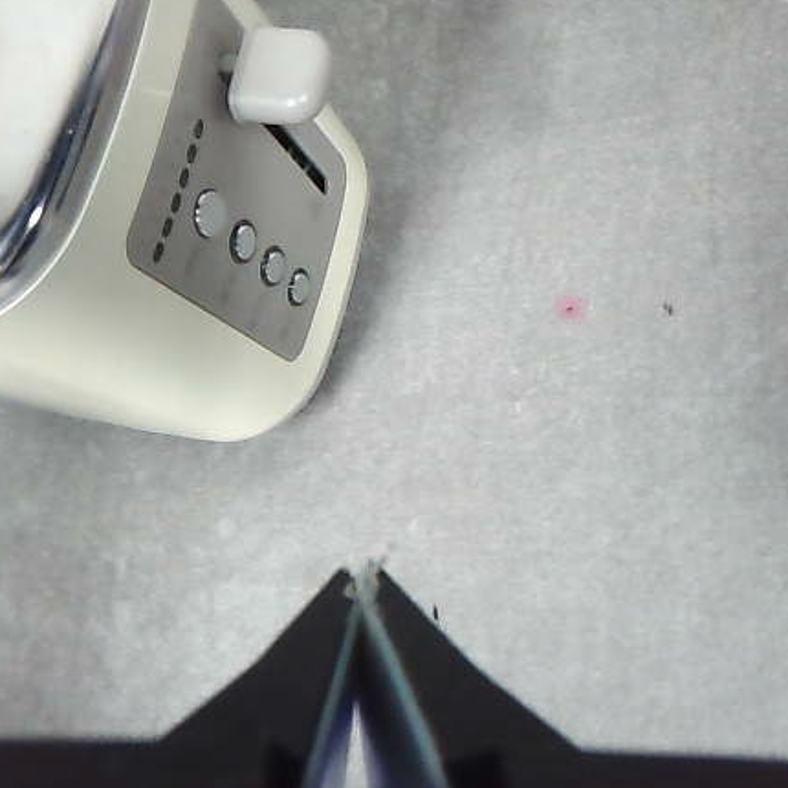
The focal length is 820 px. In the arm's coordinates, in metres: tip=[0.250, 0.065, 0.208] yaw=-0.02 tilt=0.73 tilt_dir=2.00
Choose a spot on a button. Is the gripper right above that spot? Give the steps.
Button: at (209, 215)
Where the gripper would land: (559, 627)
Error right in the image ~ -0.079 m
Error up in the image ~ 0.116 m
Image right, in the arm's axes = (cos(yaw), sin(yaw)) = (cos(-0.02), sin(-0.02)) = (1.000, -0.020)
Image up, in the arm's axes = (-sin(yaw), cos(yaw)) = (0.020, 1.000)
Move = error right * image right + error up * image up = -0.079 * (1.000, -0.020) + 0.116 * (0.020, 1.000) = (-0.077, 0.118) m
Target = tip + move = (0.250, 0.065) + (-0.077, 0.118) = (0.173, 0.183) m
Length of the move = sqrt((-0.077)**2 + 0.118**2) = 0.141 m
Lined up (within 0.02 m)? 0.141 >= 0.02, so no
